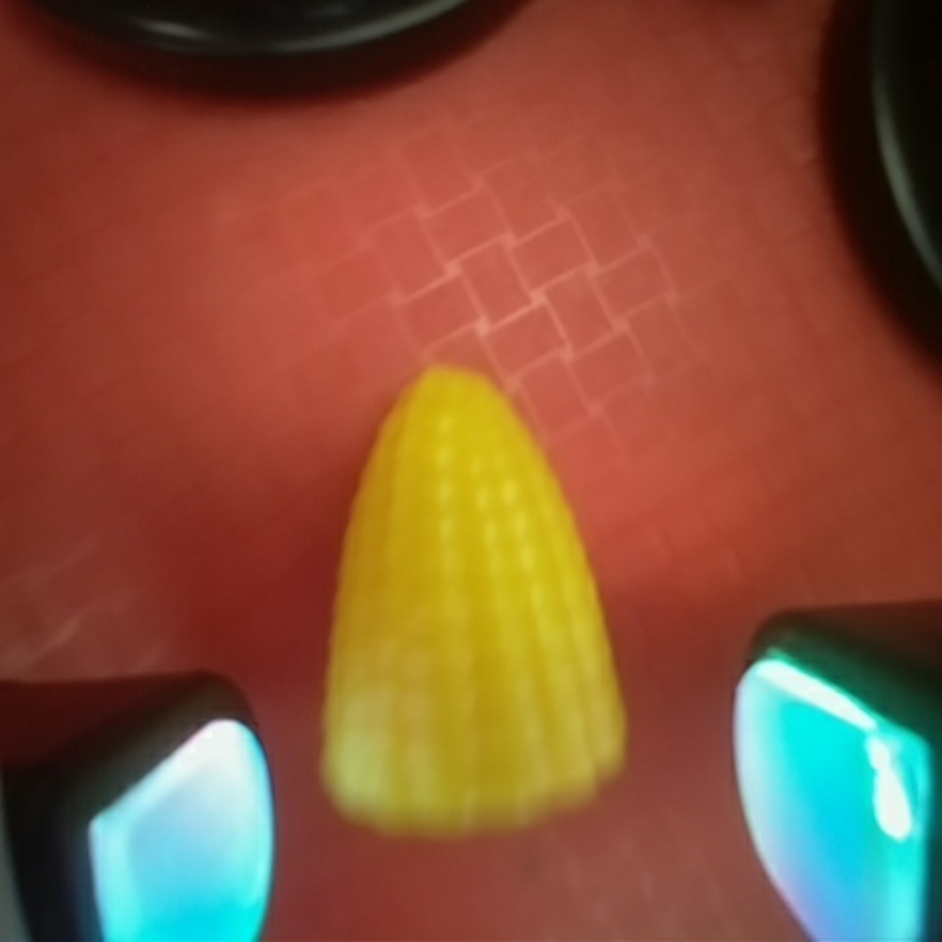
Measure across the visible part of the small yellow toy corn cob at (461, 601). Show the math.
Physical span ~ 2.6 cm
Edges: (336, 597), (601, 607)
Span in the image = sqrt((601 - 336)**2 + (607 - 597)**2) = 265 px
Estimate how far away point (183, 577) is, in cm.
7.8
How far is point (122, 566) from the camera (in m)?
0.08
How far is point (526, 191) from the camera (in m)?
0.08
